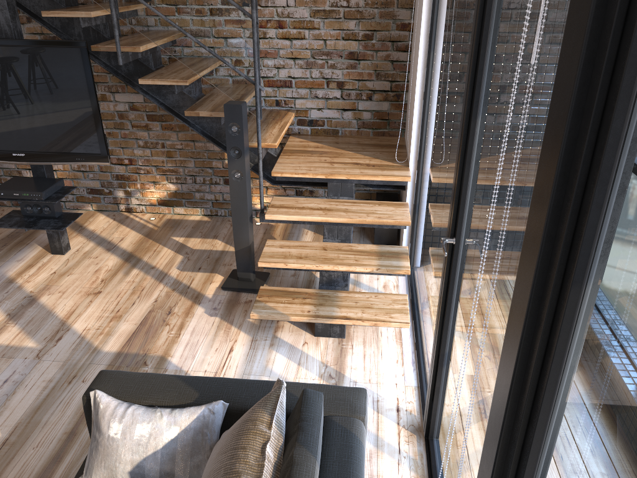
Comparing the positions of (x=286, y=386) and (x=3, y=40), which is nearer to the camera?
(x=286, y=386)

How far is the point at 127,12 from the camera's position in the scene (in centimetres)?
309

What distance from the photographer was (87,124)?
3.43m

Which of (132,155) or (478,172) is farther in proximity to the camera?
(132,155)

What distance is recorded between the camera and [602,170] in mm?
788

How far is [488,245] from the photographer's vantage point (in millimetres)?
1558

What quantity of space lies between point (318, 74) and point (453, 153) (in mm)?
2165

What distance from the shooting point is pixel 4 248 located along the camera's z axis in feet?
13.6

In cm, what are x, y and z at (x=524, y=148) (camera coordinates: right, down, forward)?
(46, -22, 124)

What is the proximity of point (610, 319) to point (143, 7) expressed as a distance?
3.04m

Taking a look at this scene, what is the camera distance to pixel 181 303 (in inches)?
137

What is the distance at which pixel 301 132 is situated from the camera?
430 centimetres

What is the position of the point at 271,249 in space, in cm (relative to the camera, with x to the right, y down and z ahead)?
(-29, 1, 335)

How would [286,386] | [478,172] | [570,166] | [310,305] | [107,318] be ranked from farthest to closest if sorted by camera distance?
[107,318] → [310,305] → [286,386] → [478,172] → [570,166]

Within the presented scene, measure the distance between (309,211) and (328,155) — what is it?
0.58 m

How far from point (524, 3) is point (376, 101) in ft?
9.42

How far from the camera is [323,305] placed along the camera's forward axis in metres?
3.14

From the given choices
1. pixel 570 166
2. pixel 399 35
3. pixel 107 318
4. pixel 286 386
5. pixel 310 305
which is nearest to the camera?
pixel 570 166

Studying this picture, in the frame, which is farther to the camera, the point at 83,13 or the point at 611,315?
the point at 83,13

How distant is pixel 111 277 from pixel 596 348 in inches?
137

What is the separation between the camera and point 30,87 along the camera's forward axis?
335 centimetres

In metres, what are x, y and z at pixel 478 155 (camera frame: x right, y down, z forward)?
(0.51, -0.30, 1.77)

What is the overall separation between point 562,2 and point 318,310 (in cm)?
226
